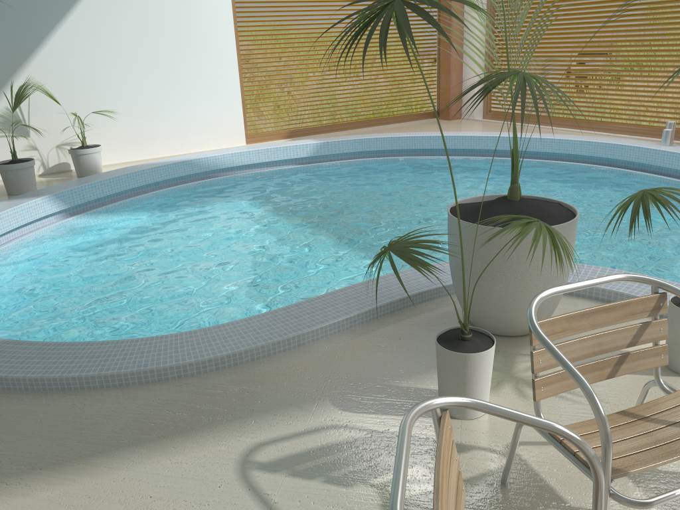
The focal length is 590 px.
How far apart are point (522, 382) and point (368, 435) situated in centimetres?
80

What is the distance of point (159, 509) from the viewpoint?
6.82 ft

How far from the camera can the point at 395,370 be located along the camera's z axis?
2869 mm

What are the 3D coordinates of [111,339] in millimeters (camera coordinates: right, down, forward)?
(-1509, 554, 3884)

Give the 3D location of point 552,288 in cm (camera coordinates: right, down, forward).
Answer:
(69, 11, 191)

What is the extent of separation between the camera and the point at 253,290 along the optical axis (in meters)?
4.54

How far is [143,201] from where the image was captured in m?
7.36

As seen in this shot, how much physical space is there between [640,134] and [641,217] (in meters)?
3.35

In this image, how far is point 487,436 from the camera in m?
2.36

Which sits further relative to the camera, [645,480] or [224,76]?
[224,76]

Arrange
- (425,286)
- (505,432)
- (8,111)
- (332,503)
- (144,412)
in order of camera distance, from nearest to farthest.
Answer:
(332,503) → (505,432) → (144,412) → (425,286) → (8,111)

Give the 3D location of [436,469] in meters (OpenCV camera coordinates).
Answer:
(0.20, 0.45, 1.23)

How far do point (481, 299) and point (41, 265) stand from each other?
4.12 m

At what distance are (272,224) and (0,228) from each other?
267 centimetres

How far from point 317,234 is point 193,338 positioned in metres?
2.81

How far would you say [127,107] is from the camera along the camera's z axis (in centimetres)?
826

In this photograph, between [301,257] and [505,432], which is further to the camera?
[301,257]

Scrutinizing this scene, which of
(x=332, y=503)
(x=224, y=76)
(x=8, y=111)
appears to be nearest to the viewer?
(x=332, y=503)

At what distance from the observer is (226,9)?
8627 millimetres

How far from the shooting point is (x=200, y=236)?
5.90 m

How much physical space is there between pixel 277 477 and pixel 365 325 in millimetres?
1271

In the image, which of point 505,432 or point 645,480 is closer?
point 645,480

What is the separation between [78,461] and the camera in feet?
7.68
